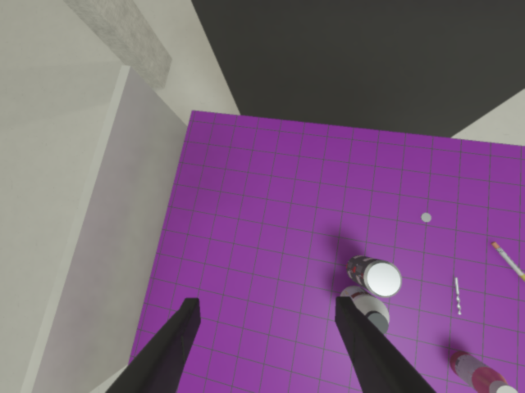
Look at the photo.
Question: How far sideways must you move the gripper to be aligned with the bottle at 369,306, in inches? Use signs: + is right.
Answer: 6.3

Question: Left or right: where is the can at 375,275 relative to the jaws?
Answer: right

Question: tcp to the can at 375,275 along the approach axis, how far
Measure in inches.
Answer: 8.1

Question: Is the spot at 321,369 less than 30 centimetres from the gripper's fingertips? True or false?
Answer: false

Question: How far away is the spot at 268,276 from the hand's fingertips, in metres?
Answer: 0.380

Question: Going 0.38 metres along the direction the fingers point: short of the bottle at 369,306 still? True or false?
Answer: false

